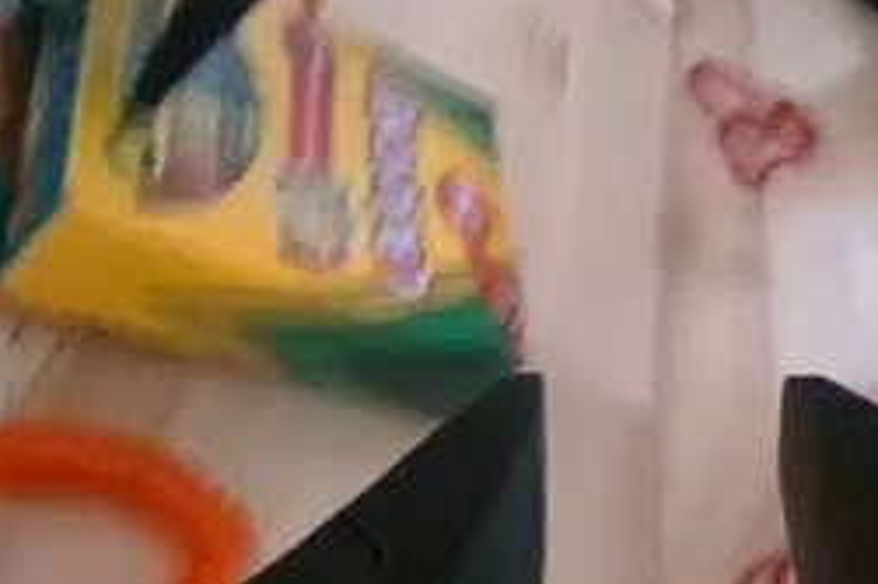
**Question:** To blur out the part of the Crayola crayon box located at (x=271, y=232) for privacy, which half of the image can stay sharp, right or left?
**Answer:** Right.

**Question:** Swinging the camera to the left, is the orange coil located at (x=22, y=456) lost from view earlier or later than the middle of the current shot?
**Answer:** Later.

